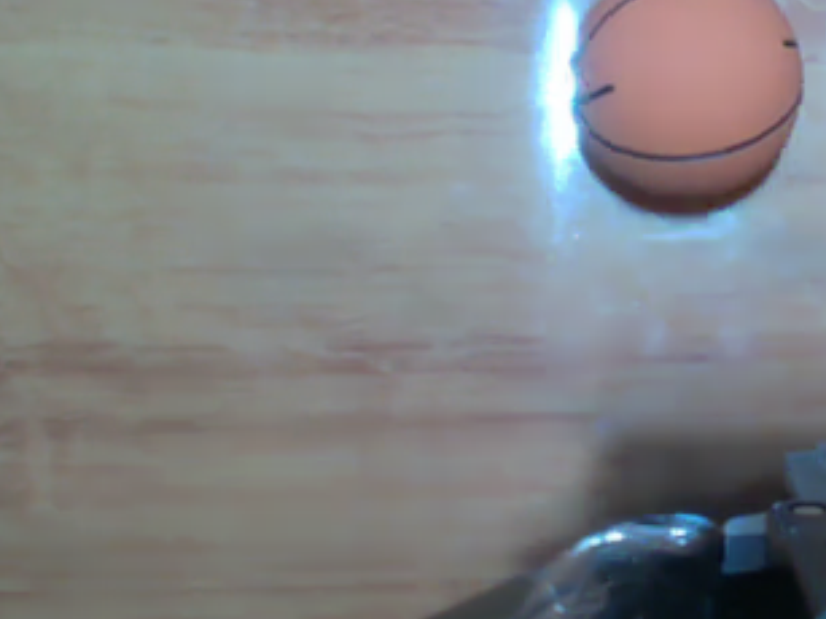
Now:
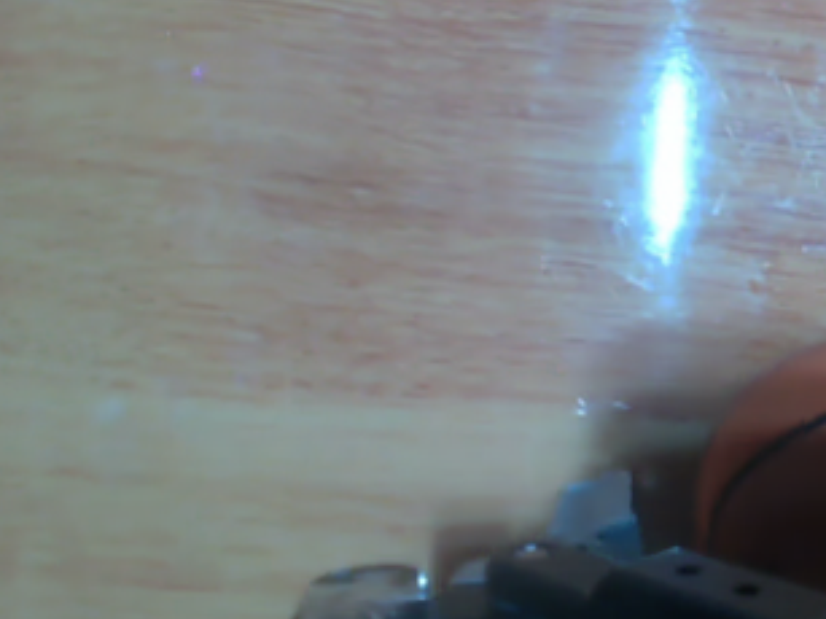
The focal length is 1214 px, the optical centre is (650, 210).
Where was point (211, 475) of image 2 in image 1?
[229, 102]
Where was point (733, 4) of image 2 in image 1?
out of view
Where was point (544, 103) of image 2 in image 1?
out of view
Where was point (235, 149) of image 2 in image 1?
out of view
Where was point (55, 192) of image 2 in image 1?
out of view
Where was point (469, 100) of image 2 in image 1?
out of view
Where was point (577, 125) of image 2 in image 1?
out of view
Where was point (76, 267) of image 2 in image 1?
out of view
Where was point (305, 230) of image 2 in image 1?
out of view
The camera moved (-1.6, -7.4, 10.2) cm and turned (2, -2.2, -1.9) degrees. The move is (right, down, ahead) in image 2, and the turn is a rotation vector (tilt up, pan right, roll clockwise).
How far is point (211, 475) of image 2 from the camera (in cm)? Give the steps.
In image 1: (229, 102)
Lens distortion: small
Corrected for the turn = (229, 102) rotated by (-2, 2.2, 1.9) degrees = (285, 133)
Disparity in y = 133 - 475 = -342 px
Pixels from centre = 133 - 210 = -77 px
Depth = (focal length * move down - pixels from centre * move ahead) / disparity = (1214 * (-7.4) - (-77) * 10.2) / (-342) = (-8983.6 - (-785.4)) / (-342) = -8198.2 / (-342) = 24.0 cm
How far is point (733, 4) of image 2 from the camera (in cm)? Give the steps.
In image 1: out of view, so can't triangulate
Depth: about 24.7 cm
